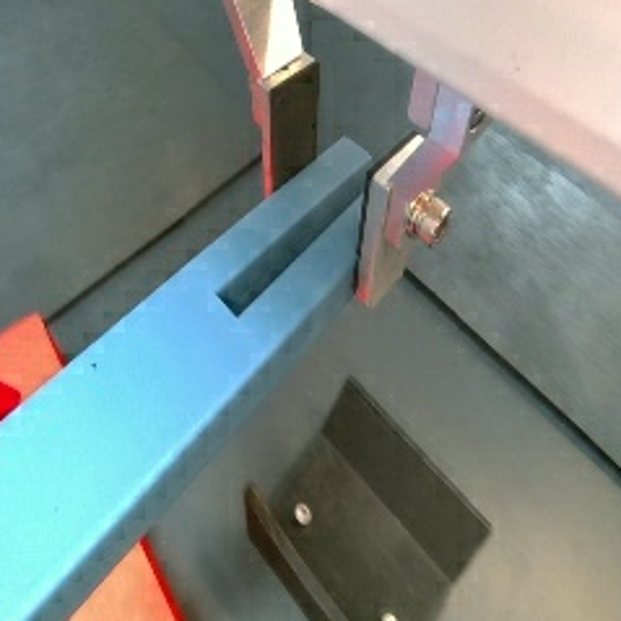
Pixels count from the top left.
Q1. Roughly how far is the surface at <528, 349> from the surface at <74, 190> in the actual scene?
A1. 394 mm

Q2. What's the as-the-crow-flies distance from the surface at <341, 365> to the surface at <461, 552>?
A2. 137 mm

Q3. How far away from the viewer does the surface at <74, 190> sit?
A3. 332 mm

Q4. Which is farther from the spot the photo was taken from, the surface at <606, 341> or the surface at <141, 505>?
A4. the surface at <606, 341>

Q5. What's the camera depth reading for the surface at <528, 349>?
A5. 346 mm

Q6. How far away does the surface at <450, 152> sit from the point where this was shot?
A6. 112 mm

